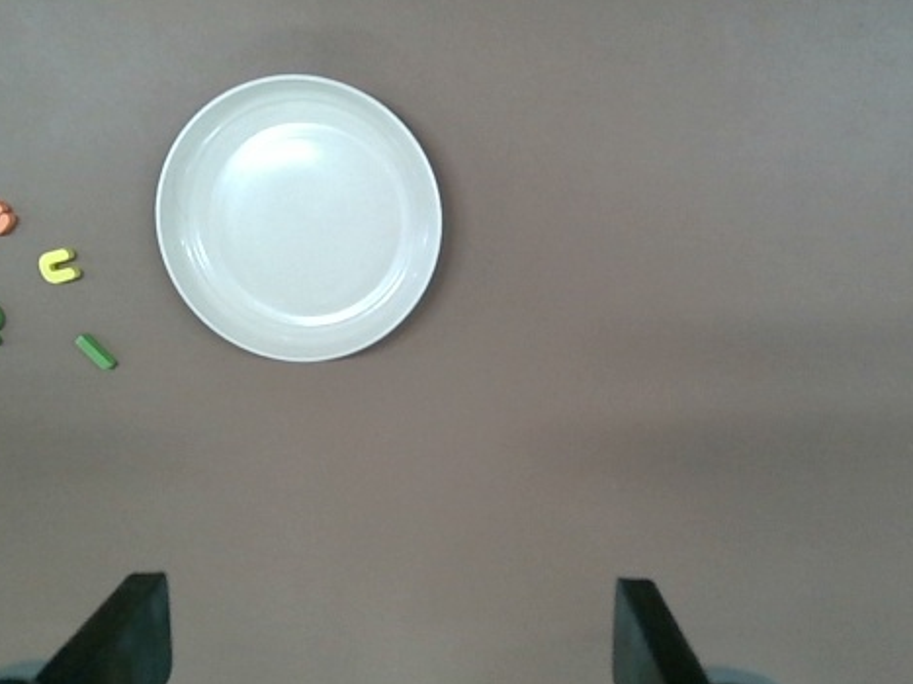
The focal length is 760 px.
(1) To pick up the beige plate, how wide is it across?
1) 20cm
2) 12cm
Solution: 1
(2) Can you tell how far the beige plate is from the camera?
1) 7cm
2) 55cm
3) 14cm
4) 27cm
Solution: 2
